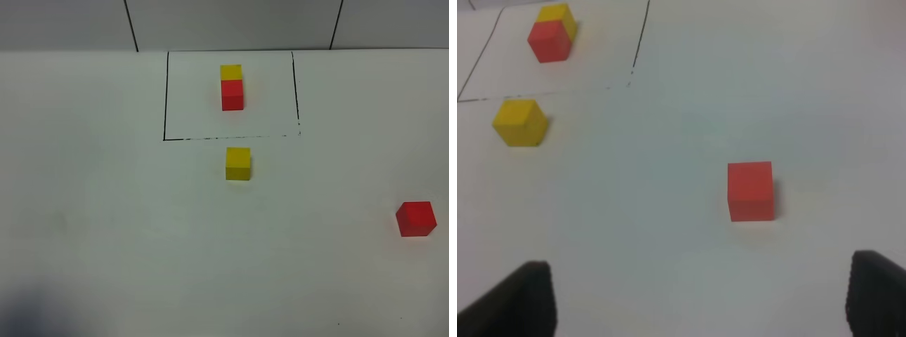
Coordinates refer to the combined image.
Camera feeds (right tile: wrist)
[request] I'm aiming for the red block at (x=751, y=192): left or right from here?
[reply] right
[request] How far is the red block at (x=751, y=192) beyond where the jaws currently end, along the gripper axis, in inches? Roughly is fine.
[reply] 9 in
